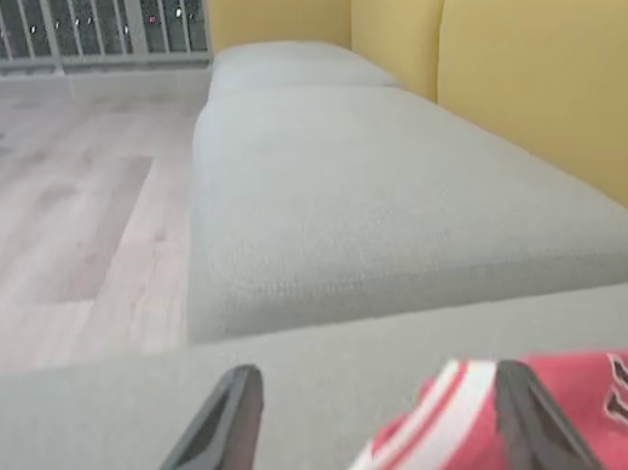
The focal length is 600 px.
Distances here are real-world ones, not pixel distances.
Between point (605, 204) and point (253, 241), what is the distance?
0.454m

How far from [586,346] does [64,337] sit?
3.518 feet

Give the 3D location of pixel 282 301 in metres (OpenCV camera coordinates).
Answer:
(-0.031, 0.067, 0.593)

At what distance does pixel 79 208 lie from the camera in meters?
1.884

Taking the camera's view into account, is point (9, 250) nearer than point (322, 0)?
Yes

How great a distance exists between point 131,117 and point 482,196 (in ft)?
8.698

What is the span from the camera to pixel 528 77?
107.8 centimetres

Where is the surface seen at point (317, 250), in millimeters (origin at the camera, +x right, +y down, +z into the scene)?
(4, 17, 628)

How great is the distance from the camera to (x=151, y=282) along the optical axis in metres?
1.403

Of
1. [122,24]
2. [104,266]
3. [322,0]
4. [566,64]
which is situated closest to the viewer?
[566,64]

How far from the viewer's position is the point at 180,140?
8.528 ft

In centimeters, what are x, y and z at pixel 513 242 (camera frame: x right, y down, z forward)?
(22.0, 0.8, 64.1)

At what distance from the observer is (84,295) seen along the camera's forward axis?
1.365m

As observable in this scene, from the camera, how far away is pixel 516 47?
1119 mm

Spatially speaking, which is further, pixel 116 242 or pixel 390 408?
pixel 116 242

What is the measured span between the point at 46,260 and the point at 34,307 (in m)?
0.252

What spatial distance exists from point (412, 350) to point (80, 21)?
12.990 feet

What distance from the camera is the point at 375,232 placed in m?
0.654

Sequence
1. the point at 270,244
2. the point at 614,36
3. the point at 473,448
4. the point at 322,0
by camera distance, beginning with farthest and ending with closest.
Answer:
the point at 322,0 > the point at 614,36 > the point at 270,244 > the point at 473,448

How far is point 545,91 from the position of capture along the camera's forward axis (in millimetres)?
1012

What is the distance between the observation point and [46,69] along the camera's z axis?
3.897 metres

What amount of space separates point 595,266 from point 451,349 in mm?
341

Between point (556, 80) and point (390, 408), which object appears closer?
point (390, 408)
